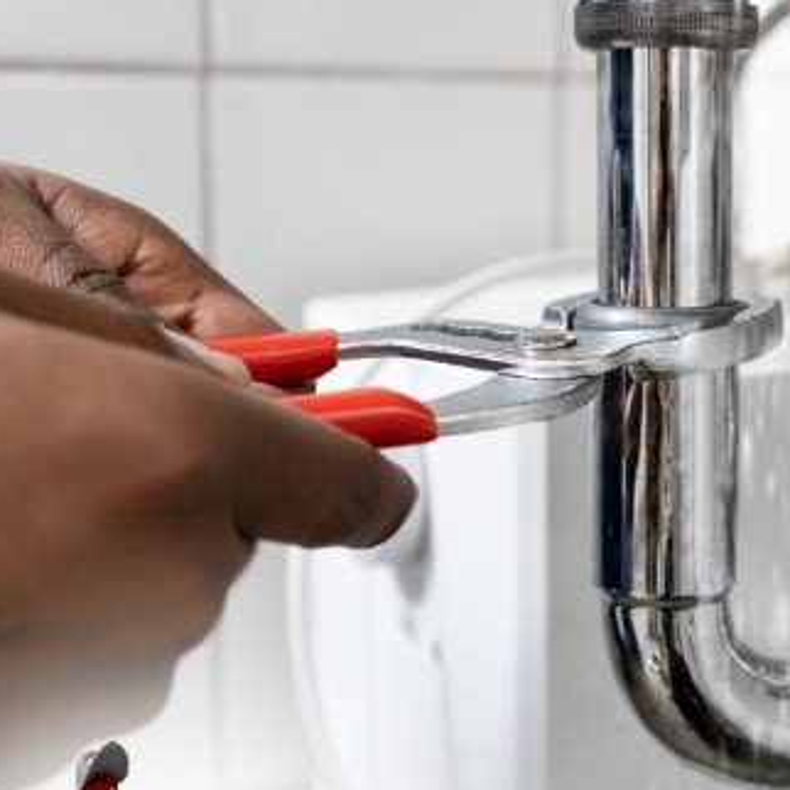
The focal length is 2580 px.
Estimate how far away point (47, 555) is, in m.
0.473
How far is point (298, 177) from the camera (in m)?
0.863
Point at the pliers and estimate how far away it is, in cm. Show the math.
Pixel: (509, 366)
Endpoints: (219, 352), (778, 337)
Apparent span = sqrt((778 - 219)^2 + (352 - 337)^2) = 559 px
Real span: about 12.9 cm
Distance from the camera = focal length * real span / apparent span = 2580 * 12.9 / 559 = 59.5 cm
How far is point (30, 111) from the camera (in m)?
0.821
